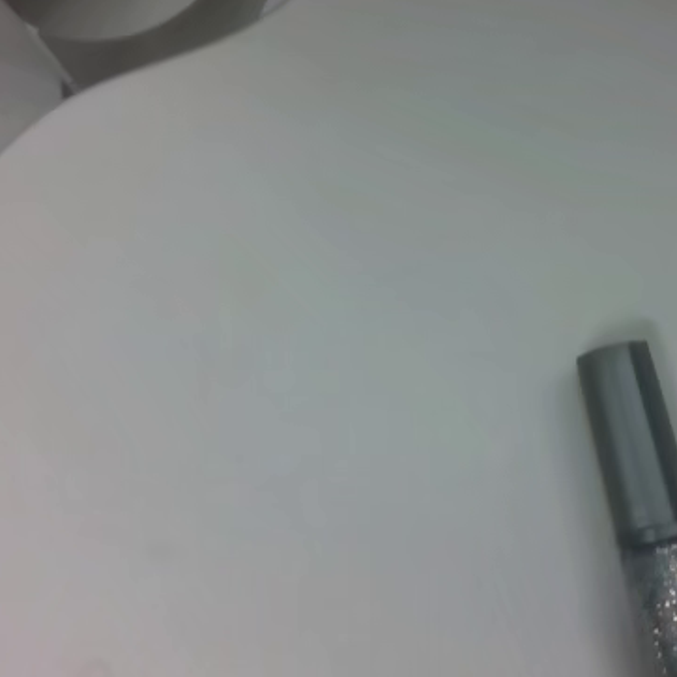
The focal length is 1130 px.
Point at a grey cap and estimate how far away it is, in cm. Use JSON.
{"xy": [648, 487], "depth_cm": 18.5}
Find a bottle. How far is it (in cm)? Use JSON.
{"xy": [664, 552], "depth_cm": 18.4}
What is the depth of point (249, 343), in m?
0.197
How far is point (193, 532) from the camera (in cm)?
19.1
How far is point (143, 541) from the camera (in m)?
0.190
